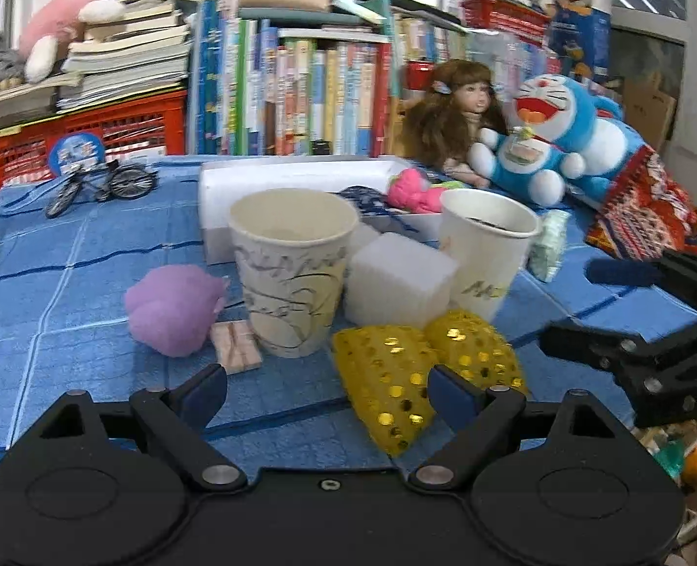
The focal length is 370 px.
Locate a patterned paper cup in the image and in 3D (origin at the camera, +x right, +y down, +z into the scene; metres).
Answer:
(293,271), at (-0.028, -0.006, 0.188)

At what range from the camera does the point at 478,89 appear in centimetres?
55.9

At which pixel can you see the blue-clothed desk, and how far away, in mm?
[39,364], 182 mm

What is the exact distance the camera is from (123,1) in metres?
0.355

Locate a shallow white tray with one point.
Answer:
(283,183)

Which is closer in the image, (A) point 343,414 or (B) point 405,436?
(B) point 405,436

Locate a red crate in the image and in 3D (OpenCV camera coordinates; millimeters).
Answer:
(87, 128), at (-402, -242, 424)

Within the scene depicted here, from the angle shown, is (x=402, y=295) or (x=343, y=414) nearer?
(x=343, y=414)

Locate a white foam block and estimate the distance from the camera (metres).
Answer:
[397,281], 0.222 metres

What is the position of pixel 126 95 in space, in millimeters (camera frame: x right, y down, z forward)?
(-316, -272, 404)

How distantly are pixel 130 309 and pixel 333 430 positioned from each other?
0.514 feet

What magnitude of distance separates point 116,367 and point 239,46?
20.75 inches

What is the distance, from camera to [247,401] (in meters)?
0.196

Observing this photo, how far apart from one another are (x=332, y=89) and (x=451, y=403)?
2.096ft

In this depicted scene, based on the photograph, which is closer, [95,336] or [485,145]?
[95,336]

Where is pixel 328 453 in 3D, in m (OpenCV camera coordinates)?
(-0.009, 0.088, 0.175)

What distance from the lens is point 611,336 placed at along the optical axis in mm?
131

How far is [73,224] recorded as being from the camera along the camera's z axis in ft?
1.149

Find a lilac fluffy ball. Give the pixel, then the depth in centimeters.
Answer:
(173, 309), 21.1 centimeters

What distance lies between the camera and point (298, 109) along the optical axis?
601mm

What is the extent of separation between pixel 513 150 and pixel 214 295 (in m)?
0.522

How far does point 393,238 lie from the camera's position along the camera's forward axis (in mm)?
258

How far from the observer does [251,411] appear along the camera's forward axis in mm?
191
